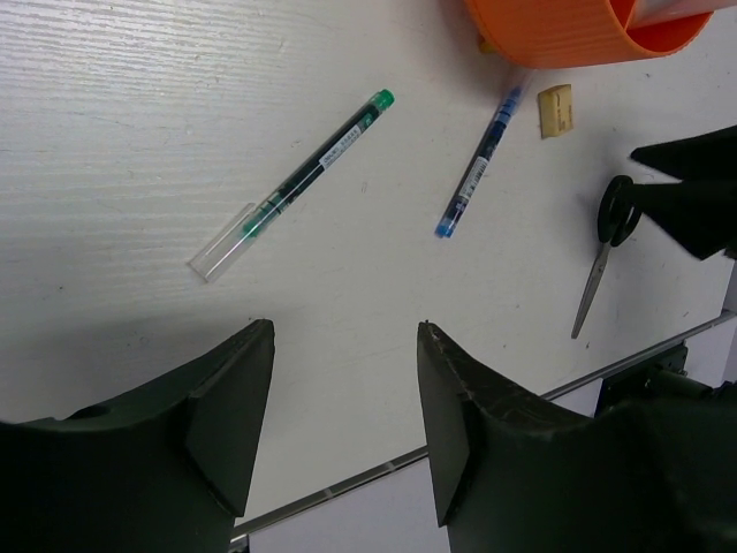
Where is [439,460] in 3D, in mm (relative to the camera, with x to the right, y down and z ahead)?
(18, 41, 103)

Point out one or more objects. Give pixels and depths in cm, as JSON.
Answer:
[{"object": "scissors", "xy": [593, 277], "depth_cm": 42.9}, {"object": "green-capped pen", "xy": [299, 186], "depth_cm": 23.3}]

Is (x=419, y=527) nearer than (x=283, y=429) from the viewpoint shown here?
No

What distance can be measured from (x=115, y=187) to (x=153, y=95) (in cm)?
4.3

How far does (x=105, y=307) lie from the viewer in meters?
0.20

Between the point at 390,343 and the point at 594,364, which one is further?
the point at 594,364

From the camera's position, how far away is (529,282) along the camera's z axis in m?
0.38

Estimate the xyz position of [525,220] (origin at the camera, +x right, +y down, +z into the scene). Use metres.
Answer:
(0.130, -0.047, 0.353)

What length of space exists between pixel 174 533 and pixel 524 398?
0.219 feet

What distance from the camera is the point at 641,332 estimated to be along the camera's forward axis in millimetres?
526

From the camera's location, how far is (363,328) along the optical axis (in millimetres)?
289

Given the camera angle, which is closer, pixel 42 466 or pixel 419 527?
pixel 42 466

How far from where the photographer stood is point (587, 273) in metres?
0.42

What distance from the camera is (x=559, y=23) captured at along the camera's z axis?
0.722 feet

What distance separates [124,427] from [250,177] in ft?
0.59

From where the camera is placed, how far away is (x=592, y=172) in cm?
38.7

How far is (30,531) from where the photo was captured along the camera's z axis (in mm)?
47

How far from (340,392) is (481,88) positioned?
0.22m
